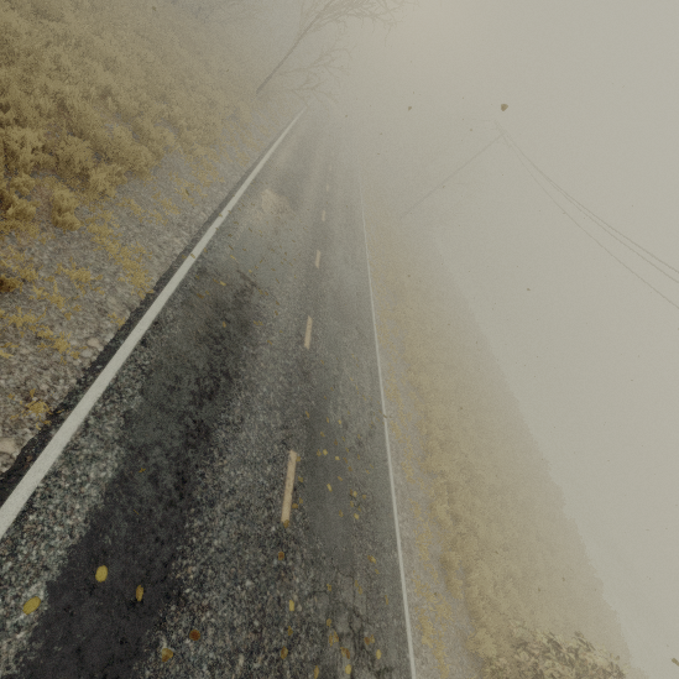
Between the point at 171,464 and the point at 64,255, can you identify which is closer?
the point at 171,464

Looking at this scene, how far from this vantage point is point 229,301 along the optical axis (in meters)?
9.29

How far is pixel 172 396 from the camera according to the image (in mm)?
6516

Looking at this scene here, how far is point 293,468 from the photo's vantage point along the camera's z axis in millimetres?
7685

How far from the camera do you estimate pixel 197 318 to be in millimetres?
8099

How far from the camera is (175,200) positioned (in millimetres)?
10344

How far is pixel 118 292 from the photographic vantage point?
282 inches

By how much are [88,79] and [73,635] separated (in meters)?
12.0

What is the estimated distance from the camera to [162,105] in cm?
1234

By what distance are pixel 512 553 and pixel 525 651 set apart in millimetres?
3959

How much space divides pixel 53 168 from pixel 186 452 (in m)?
6.11

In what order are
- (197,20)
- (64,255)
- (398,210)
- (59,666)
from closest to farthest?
(59,666)
(64,255)
(197,20)
(398,210)

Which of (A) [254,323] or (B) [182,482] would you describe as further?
(A) [254,323]

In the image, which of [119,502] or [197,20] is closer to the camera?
[119,502]

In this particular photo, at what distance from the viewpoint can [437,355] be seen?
2173 centimetres

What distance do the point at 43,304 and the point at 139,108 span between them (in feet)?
26.2

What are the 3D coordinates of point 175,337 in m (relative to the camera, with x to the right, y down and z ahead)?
(-3.05, -0.04, 7.35)

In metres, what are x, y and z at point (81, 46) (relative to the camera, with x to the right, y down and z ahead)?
(-7.04, -7.98, 10.92)

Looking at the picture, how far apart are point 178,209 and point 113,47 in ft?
20.9

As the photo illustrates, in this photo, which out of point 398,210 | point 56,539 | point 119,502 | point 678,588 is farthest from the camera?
point 678,588

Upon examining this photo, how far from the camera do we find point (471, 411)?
67.3ft

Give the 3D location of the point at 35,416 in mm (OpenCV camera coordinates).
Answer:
(-3811, 964, 4956)
